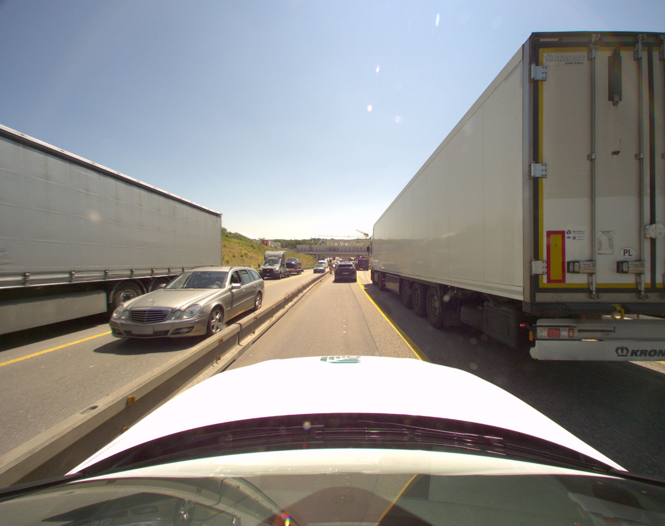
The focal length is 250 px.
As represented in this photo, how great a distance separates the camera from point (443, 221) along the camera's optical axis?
16.3 feet

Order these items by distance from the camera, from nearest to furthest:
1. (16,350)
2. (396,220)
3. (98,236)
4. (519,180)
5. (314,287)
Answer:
(519,180)
(16,350)
(98,236)
(396,220)
(314,287)

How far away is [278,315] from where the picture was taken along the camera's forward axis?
22.4 feet

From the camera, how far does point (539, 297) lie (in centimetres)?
257

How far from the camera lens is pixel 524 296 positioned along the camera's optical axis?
2.80m

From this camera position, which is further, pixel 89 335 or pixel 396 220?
pixel 396 220

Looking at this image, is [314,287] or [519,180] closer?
[519,180]

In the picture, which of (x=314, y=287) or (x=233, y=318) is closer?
(x=233, y=318)

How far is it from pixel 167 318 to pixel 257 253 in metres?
51.9

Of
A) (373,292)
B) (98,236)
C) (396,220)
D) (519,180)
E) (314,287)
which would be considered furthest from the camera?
(314,287)

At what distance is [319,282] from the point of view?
803 inches

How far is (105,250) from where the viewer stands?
6.33 m

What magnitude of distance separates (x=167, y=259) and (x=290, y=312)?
4.86 meters

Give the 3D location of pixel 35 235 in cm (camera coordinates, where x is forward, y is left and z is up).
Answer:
(485, 588, 51)

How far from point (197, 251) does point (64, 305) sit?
527cm

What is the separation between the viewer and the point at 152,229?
26.1 ft

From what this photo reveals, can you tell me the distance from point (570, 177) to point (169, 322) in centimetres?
657

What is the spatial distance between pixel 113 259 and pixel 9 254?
2128mm

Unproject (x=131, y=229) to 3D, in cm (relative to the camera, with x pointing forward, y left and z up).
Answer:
(719, 594, 91)

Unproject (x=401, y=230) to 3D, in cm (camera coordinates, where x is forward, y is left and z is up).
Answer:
(853, -220, 106)

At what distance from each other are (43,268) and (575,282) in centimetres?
852

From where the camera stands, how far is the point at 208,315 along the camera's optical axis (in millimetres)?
5258

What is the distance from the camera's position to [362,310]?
797 cm
